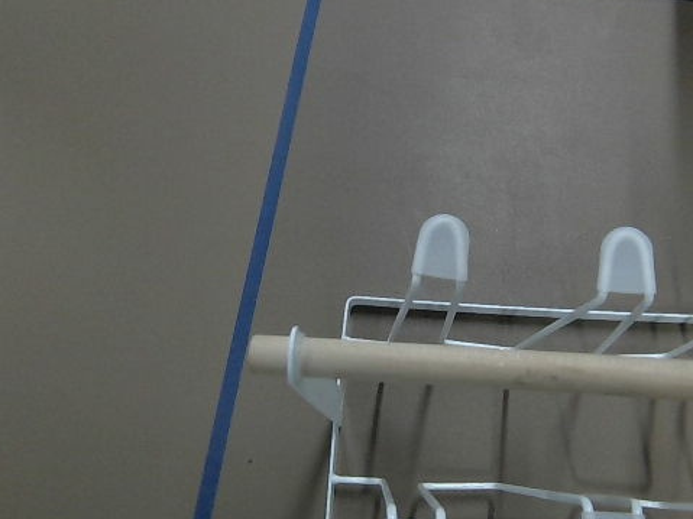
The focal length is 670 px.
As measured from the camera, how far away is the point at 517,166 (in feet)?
1.40

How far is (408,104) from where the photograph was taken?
45.0 cm

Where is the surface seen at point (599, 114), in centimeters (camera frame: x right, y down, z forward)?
(16.7, -9.5, 43.4)

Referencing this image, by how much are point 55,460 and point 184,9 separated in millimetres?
314

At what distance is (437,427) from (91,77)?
333 millimetres

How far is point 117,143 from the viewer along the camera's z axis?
460mm

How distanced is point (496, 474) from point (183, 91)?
0.32m

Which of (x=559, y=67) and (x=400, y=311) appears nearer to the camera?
(x=400, y=311)

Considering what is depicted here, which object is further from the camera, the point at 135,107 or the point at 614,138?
the point at 135,107

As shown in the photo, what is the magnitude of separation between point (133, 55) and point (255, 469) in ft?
0.97

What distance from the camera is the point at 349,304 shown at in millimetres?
401

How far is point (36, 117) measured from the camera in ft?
1.55

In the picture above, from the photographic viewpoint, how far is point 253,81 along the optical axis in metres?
0.47

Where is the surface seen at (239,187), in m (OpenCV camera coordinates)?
(-0.069, -0.047, 0.441)

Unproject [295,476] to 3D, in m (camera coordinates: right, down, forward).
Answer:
(-0.028, 0.123, 0.376)

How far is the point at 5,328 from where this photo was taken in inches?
16.66

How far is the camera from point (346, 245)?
420mm

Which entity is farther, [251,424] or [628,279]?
[251,424]

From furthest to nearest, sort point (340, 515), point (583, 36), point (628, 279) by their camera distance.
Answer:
point (583, 36) > point (340, 515) > point (628, 279)

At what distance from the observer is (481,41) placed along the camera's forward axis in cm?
46.2

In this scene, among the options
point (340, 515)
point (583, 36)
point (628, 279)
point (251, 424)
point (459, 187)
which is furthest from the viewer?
point (583, 36)

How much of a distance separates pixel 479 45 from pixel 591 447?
0.28 metres

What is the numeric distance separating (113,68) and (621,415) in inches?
15.83
